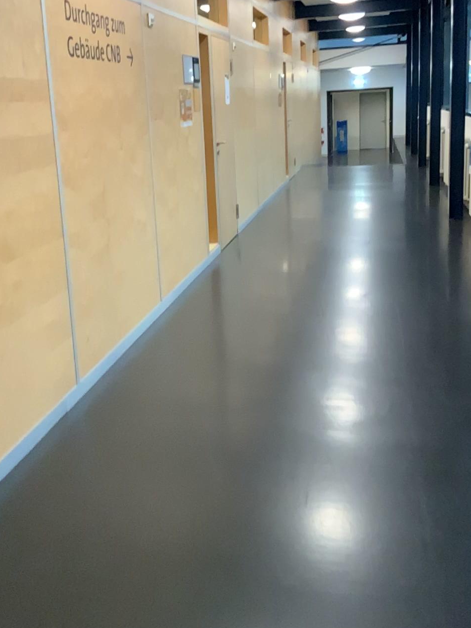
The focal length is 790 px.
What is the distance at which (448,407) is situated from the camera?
146 inches

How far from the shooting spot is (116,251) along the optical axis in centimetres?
454

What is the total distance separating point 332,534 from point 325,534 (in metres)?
0.02

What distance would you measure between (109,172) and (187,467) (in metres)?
1.85

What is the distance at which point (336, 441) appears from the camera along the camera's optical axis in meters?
3.40

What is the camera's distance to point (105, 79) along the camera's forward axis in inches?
169

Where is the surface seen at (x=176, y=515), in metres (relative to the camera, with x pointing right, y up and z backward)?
(-0.21, -0.71, -2.85)

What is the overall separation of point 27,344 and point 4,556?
101 centimetres

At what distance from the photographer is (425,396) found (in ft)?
12.6

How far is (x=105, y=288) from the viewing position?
14.4 ft

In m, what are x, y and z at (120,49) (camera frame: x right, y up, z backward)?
(-0.67, 1.55, -4.56)

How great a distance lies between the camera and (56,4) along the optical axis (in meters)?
3.64

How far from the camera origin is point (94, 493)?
3038 mm

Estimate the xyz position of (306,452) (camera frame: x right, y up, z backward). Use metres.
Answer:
(0.29, -0.57, -3.31)

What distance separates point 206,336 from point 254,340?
33cm

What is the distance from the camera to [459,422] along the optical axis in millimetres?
3526
